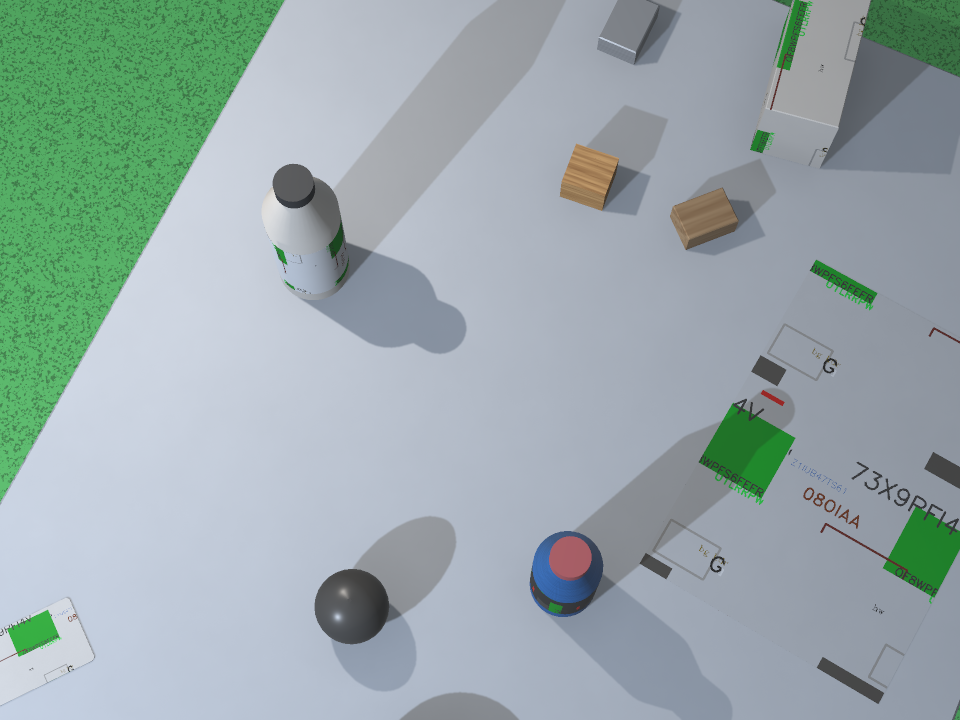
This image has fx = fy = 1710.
Estimate the camera's range to the ball at (351,606). 4.2ft
Give me the range from the camera to point (289,375). 4.5ft
The block at (628,29) is how far from the camera? 4.8ft
Using depth, how far is point (41,677) from the ball at (351,606)? 0.8ft
Compute the depth of the bottle at (565,573) in camera coordinates. 4.0ft
Estimate depth: point (457,207). 4.7ft
If I'm looking through this camera, how far away is point (788,0)? 7.2ft
Estimate how far the bottle at (565,573) lies from the block at (628,29) in the physical scene. 1.6ft
